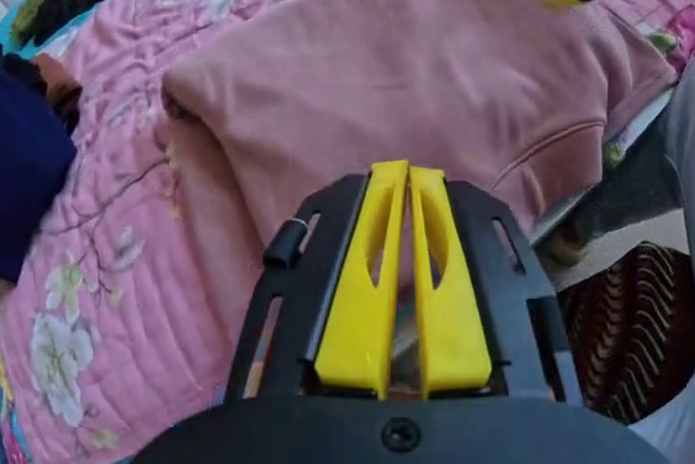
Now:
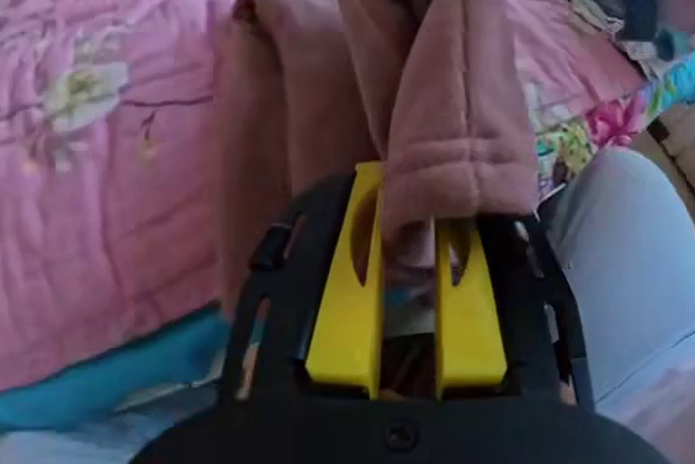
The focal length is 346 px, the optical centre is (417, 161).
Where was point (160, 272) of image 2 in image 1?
hidden
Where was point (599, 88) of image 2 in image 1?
out of view
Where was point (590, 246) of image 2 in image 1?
out of view
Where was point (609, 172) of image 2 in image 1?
out of view
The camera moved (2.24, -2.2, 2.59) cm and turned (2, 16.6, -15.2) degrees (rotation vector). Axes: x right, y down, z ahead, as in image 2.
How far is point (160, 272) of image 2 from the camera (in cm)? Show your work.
Match in image 1: hidden, so can't triangulate
Depth ≈ 19.5 cm
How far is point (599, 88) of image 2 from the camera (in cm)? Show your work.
Match in image 1: out of view, so can't triangulate
Depth ≈ 47.7 cm
